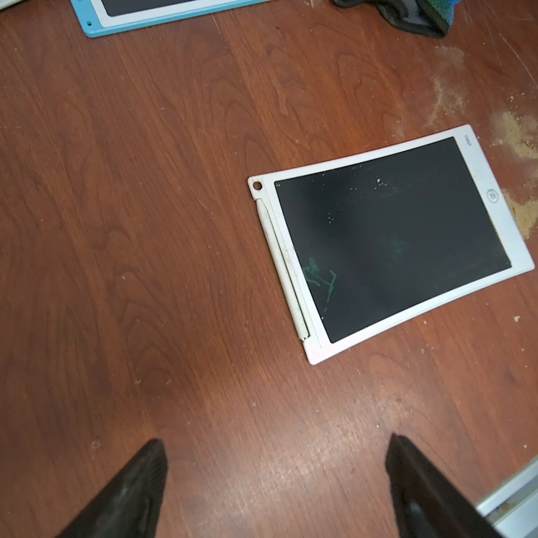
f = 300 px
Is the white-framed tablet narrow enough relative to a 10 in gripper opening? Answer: Yes
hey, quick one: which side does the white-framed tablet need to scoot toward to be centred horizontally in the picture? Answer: left
